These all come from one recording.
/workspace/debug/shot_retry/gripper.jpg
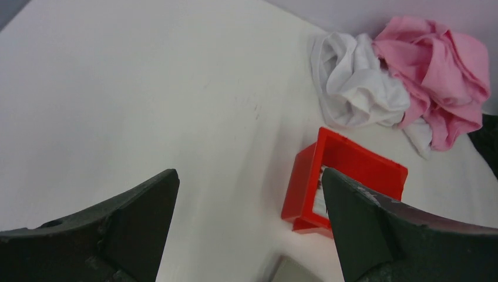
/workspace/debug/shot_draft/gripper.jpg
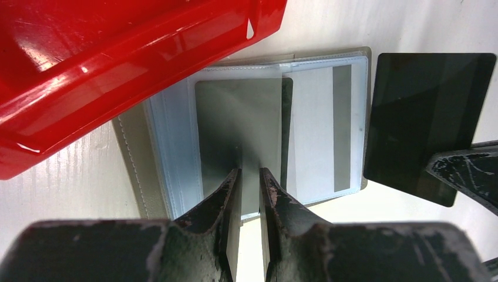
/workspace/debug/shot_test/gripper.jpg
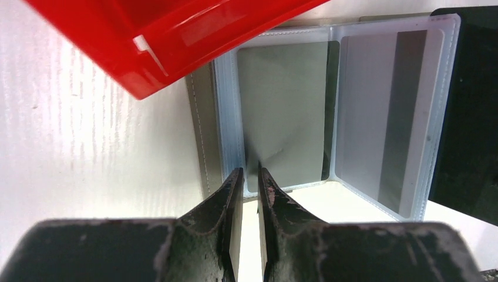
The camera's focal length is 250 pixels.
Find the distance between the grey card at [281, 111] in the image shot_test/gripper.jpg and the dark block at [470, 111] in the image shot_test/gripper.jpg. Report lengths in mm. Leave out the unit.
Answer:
82
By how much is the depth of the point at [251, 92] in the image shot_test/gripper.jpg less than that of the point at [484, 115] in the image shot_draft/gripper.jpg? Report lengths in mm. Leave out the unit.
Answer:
126
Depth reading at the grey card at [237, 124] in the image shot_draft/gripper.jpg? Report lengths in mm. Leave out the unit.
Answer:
137
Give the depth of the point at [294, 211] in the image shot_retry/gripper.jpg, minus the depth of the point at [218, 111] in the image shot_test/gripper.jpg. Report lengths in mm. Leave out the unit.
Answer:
173
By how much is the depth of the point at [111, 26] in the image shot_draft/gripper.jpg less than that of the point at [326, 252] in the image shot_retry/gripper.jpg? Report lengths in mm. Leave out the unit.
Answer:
232
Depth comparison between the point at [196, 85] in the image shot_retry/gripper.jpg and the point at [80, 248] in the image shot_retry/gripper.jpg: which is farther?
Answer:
point at [196, 85] in the image shot_retry/gripper.jpg
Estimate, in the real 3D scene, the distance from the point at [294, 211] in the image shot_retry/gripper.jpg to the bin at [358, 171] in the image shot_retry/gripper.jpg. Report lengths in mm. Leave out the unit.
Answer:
124
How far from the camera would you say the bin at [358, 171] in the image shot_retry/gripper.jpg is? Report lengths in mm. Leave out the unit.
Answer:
361
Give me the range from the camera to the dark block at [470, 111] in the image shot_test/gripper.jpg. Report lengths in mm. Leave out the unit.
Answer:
104
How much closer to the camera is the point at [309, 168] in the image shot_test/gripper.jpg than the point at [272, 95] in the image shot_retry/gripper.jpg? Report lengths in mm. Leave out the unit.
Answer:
245
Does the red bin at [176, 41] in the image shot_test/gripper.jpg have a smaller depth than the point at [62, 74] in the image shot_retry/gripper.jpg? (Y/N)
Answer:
Y
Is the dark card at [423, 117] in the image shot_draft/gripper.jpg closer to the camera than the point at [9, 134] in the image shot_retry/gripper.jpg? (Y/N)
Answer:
Y
